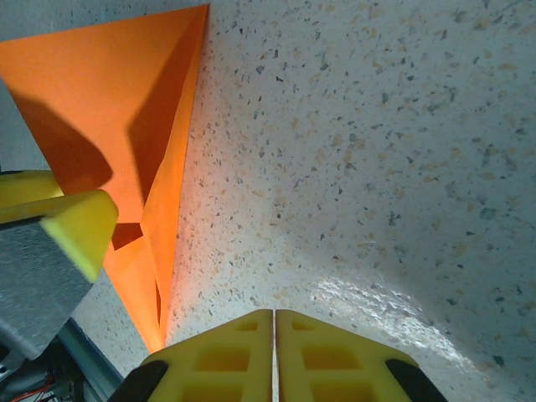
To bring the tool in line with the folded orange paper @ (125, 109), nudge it left.
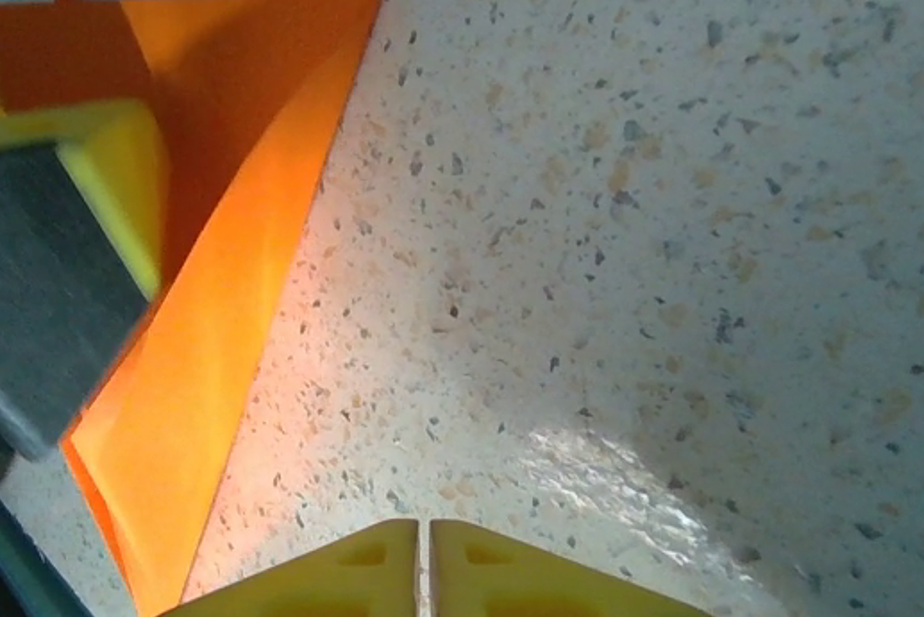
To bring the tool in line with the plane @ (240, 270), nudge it left.
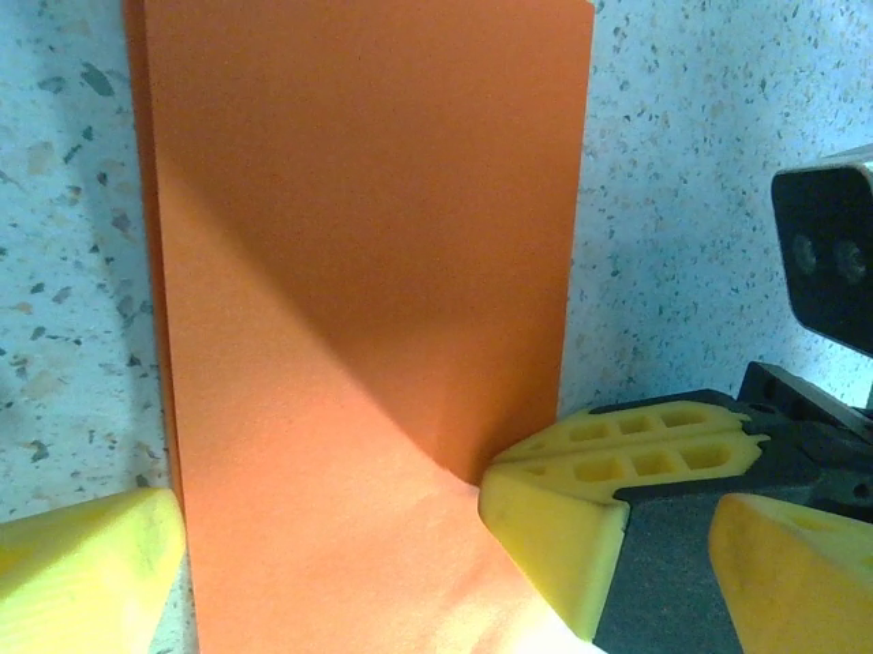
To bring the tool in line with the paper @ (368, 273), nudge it left.
